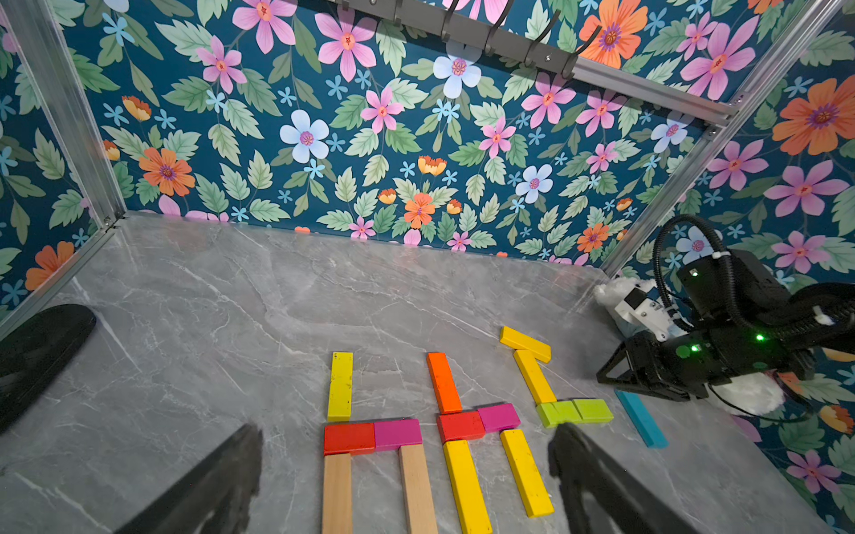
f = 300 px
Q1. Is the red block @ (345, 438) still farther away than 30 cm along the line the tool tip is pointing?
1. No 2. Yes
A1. 1

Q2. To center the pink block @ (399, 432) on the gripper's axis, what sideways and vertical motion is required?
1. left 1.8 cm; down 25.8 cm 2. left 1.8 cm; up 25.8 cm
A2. 1

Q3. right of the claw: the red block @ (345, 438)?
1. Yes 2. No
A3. 2

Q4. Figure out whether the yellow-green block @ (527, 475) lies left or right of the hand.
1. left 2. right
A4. 2

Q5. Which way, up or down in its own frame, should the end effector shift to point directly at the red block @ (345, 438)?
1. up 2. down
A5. 2

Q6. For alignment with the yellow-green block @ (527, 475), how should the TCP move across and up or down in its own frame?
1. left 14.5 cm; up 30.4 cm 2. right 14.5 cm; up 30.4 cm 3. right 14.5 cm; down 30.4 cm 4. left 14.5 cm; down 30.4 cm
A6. 3

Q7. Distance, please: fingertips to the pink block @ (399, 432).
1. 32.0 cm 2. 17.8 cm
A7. 1

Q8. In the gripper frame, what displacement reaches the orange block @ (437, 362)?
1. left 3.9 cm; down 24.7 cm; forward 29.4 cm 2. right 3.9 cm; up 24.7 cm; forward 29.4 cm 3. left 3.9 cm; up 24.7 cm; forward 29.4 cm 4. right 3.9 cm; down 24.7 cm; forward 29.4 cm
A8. 4

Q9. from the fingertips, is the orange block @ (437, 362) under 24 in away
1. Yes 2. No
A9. 1

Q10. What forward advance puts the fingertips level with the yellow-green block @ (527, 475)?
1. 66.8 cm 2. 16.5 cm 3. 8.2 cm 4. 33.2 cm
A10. 2

